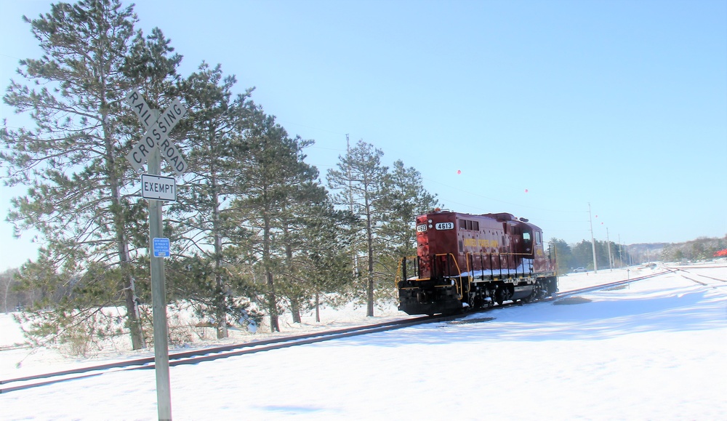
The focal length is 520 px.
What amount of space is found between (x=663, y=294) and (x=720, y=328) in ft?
45.4

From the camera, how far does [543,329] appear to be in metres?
12.7

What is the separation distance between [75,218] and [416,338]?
10141 mm

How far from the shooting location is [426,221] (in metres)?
19.4

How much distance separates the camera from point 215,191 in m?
16.9

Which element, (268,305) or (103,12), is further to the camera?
(268,305)

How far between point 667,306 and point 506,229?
7901 millimetres

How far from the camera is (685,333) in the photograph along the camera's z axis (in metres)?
10.2

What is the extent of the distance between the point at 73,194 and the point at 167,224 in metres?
2.58

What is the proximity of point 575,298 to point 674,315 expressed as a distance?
9031 mm

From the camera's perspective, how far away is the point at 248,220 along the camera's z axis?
784 inches

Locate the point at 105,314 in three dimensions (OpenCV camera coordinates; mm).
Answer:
(-7389, 2972, 14758)

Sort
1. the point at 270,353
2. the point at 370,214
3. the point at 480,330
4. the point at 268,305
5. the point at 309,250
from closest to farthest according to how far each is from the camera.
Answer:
the point at 270,353 → the point at 480,330 → the point at 268,305 → the point at 309,250 → the point at 370,214

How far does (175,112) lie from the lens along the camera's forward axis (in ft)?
18.1

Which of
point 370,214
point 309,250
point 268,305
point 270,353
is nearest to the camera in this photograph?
point 270,353

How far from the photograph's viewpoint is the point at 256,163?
19.2m

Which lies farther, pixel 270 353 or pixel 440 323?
pixel 440 323

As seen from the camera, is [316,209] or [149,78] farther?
[316,209]

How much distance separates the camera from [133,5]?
1552 centimetres

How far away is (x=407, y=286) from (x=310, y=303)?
5.54 meters

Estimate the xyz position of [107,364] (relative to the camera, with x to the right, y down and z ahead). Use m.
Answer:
(-5.17, 3.11, 10.41)

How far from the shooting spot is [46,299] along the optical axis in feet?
44.4

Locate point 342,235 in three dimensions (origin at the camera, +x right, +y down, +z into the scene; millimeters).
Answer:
(-983, 1207, 24484)
